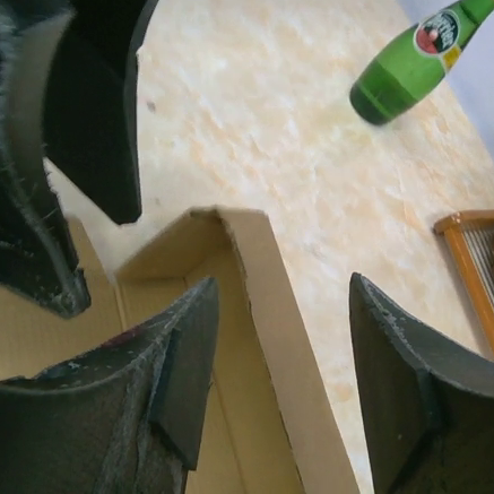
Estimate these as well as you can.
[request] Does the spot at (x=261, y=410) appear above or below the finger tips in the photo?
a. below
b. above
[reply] a.
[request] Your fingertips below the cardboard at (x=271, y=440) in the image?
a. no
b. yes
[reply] a.
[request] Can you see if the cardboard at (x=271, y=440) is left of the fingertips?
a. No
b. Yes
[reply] b.
